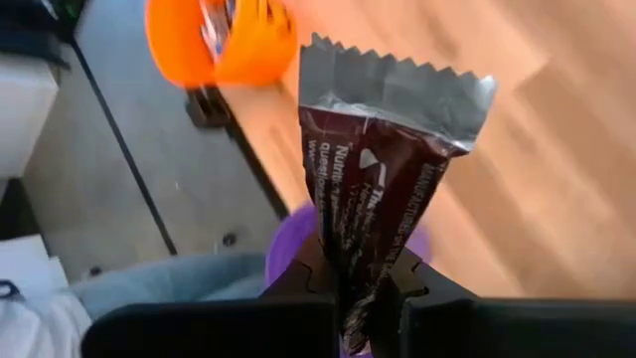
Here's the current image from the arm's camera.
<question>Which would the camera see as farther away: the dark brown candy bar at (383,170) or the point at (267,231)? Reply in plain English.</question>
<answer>As for the dark brown candy bar at (383,170) and the point at (267,231), the farther away is the point at (267,231).</answer>
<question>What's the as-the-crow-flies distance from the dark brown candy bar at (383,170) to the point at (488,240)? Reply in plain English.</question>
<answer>The actual distance between the dark brown candy bar at (383,170) and the point at (488,240) is close to 0.295 m.</answer>
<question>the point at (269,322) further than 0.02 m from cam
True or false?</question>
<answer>True</answer>
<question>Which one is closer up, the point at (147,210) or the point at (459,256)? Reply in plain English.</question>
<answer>Of the point at (147,210) and the point at (459,256), the one in front from the camera's view is the point at (459,256).</answer>
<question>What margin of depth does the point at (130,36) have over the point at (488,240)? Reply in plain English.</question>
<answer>Behind the point at (488,240), at a greater camera distance, sits the point at (130,36), by 1.704 m.</answer>
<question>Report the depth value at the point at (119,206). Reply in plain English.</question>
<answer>The depth of the point at (119,206) is 2.231 m.</answer>
